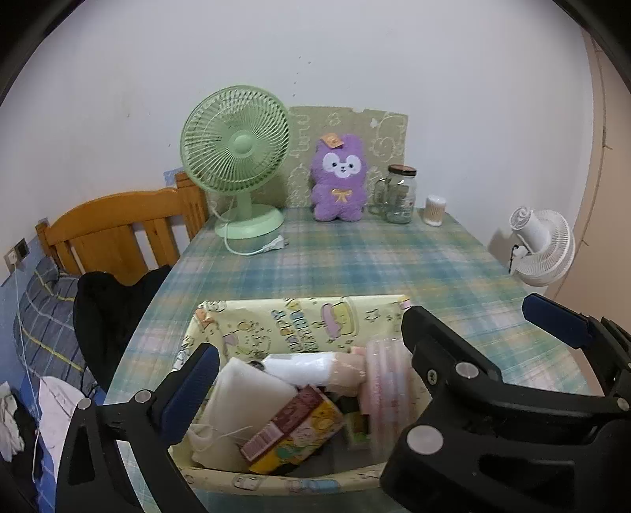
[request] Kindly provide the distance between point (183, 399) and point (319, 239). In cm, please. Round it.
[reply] That's roughly 46 centimeters.
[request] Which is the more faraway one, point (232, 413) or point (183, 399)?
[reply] My answer is point (232, 413).
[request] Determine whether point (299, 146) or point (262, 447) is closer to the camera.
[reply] Point (262, 447) sits closer.
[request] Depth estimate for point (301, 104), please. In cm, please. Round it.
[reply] Its depth is about 49 centimeters.
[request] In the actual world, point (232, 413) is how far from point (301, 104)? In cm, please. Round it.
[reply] ~63 centimeters
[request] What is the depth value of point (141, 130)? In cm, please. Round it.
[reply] It's about 46 centimeters away.
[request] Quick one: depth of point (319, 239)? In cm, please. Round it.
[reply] 51 centimeters, roughly.
